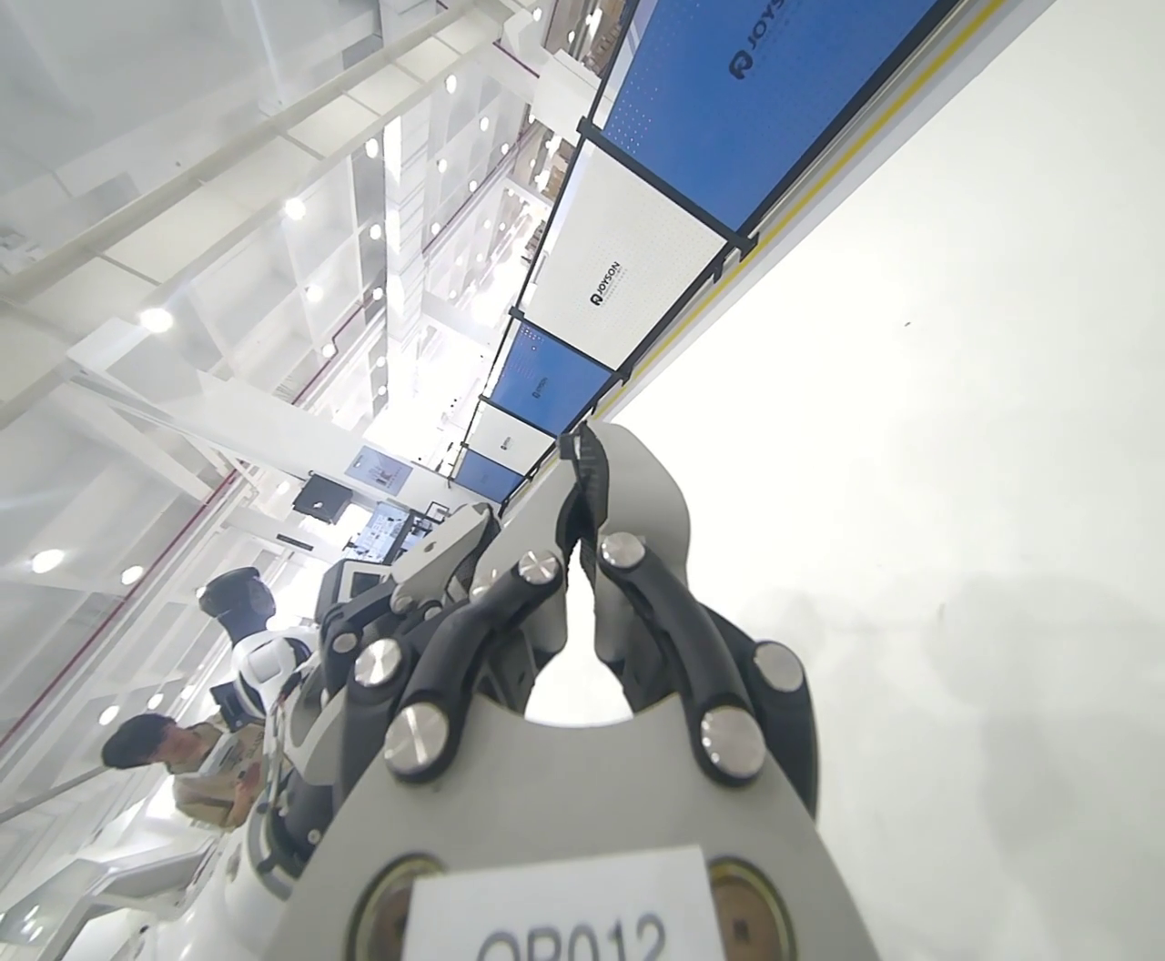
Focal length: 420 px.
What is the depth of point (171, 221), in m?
3.290
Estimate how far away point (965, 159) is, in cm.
27.1
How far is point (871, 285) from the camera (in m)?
0.301
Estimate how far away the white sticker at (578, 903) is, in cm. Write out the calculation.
Real size ≈ 3.5 cm
Edges: (410, 903), (713, 903)
Size in the image = 713 - 410 = 303 px
Depth = focal length × real size / size in the image = 420 × 3.5 / 303 = 4.9 cm
